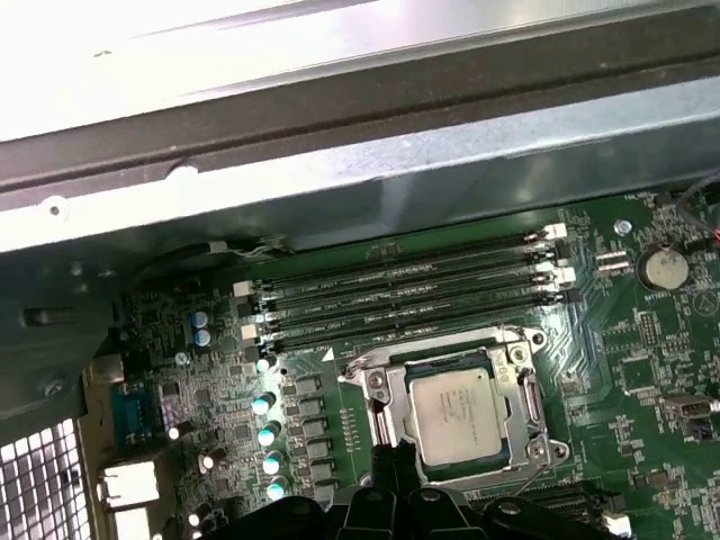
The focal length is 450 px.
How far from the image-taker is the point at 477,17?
250mm

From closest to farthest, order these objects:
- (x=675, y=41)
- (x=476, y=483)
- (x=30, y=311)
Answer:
(x=675, y=41) < (x=30, y=311) < (x=476, y=483)

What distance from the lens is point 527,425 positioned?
0.213 metres

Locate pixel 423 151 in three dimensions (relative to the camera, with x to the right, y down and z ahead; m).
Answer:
(0.011, -0.021, 0.075)

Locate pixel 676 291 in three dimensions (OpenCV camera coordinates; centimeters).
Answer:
(15.7, 0.8, 21.8)

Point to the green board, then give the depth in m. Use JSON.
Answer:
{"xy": [653, 338], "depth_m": 0.217}

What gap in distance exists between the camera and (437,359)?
21.4cm

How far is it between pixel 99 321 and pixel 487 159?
0.162 meters

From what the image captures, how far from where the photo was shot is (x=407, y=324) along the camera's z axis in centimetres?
22.0

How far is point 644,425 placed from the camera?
0.215 m

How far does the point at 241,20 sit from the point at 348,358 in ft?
0.654

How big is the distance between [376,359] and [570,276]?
0.323 ft

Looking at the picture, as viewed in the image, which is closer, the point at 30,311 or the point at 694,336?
the point at 30,311

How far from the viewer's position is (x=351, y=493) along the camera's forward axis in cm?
11.3

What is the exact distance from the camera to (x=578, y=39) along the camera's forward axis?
73 millimetres

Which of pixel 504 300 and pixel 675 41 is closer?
pixel 675 41

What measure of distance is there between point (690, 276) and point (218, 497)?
10.16 inches

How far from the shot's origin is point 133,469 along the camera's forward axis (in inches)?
7.58
